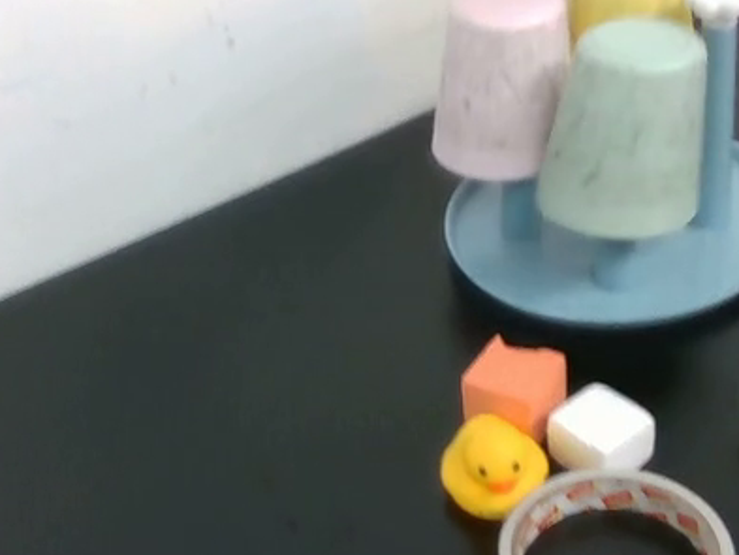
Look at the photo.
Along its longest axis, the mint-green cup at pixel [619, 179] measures 10.3 cm.
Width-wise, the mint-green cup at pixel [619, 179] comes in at 6.8 cm.
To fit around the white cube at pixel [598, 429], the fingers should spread 4.8 cm.
